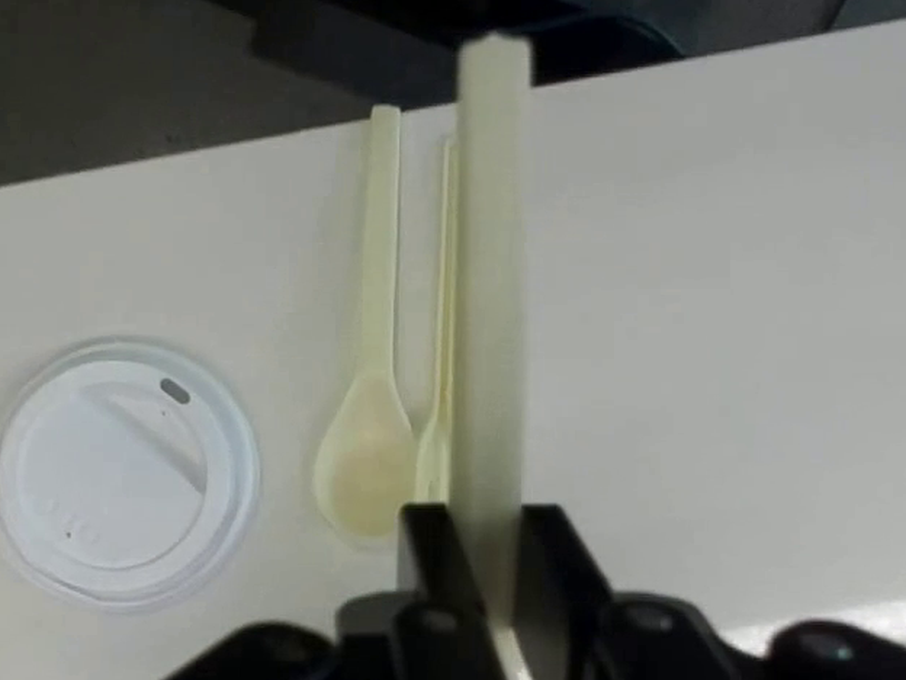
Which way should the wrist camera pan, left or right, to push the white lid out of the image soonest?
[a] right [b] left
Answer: a
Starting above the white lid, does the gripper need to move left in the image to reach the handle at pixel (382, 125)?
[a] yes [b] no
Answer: b
